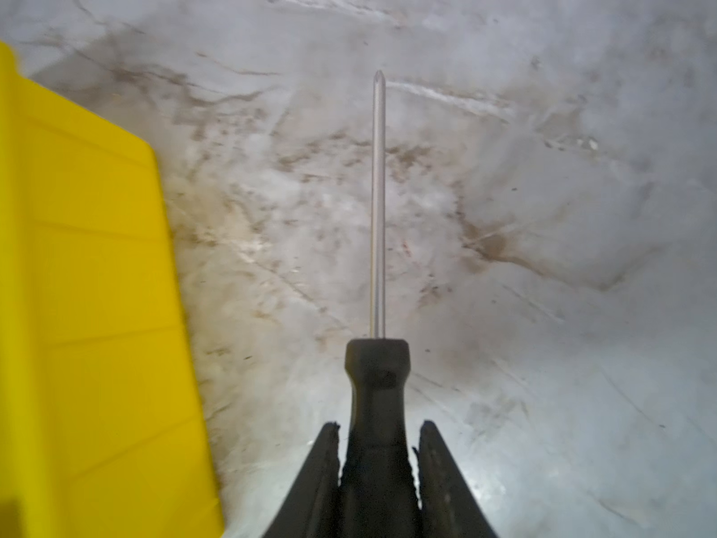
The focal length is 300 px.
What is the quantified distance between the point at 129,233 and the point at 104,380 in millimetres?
68

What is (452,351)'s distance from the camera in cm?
14.4

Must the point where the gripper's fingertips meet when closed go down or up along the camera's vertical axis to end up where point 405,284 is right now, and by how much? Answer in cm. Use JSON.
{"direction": "up", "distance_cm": 4.2}

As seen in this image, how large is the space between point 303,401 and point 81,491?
0.277 feet

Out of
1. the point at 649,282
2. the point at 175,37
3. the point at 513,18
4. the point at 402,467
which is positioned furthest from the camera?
the point at 175,37

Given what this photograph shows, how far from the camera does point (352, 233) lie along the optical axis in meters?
0.16

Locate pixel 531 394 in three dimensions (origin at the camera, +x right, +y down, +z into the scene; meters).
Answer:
(0.080, 0.054, 0.134)

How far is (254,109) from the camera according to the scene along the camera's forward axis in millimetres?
181

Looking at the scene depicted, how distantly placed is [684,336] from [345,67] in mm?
203

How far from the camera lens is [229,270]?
7.03 inches

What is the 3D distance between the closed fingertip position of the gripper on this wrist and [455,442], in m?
0.07

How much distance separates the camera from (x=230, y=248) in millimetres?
179

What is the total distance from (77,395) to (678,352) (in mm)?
242

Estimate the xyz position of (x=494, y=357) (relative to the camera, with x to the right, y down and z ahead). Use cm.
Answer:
(6.5, 3.9, 13.9)

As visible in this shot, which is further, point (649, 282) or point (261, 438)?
point (261, 438)

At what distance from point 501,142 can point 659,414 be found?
0.13m

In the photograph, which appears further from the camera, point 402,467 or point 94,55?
point 94,55

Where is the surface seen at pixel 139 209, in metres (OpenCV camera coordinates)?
(-0.118, -0.030, 0.172)

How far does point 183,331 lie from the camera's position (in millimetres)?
180

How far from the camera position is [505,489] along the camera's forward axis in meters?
0.14

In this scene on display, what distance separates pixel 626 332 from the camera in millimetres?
126

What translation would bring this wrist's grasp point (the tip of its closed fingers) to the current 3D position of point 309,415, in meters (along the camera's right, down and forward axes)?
(-0.031, 0.022, 0.067)

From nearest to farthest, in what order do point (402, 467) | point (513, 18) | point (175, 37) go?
point (402, 467), point (513, 18), point (175, 37)

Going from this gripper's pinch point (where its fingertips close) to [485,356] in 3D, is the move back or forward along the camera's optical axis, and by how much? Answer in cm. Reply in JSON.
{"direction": "forward", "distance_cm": 4.6}

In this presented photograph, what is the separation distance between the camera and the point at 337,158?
0.17 meters

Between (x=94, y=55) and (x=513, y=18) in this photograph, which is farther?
(x=94, y=55)
